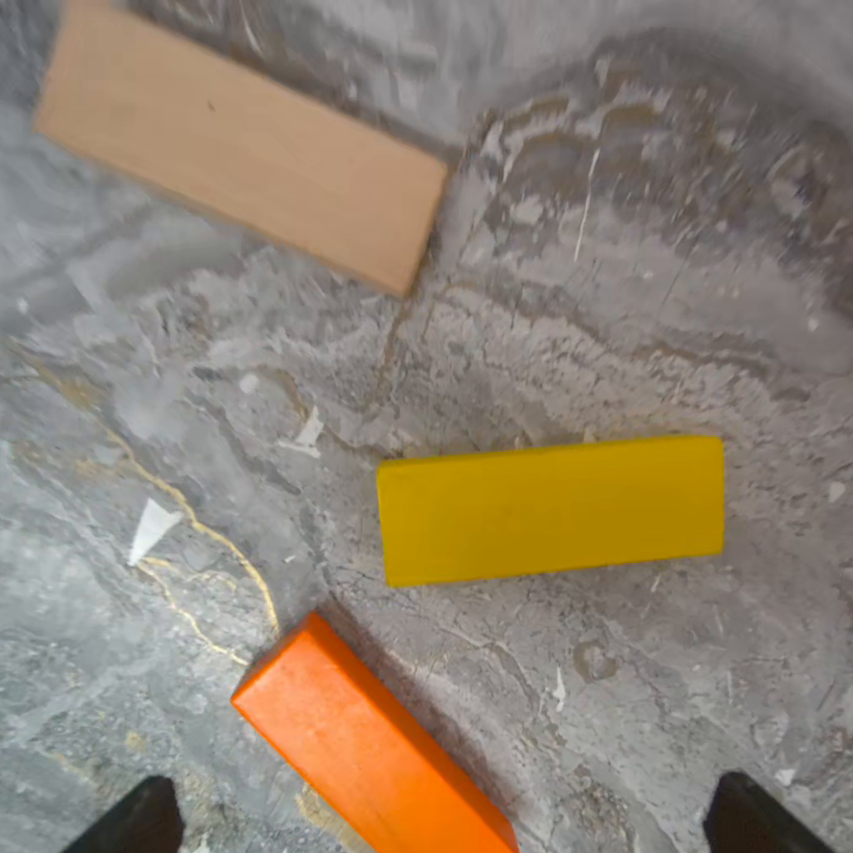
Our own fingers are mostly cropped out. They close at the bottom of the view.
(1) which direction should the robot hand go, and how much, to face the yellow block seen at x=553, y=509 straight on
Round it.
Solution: The alignment correction needed for the yellow block seen at x=553, y=509 in the gripper frame is 1 in to the right and 1 in up.
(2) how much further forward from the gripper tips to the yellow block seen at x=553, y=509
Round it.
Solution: The fingertips would come level with the yellow block seen at x=553, y=509 after a forward move of 3 in.
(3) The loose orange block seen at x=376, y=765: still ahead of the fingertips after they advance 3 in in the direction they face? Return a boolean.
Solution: False
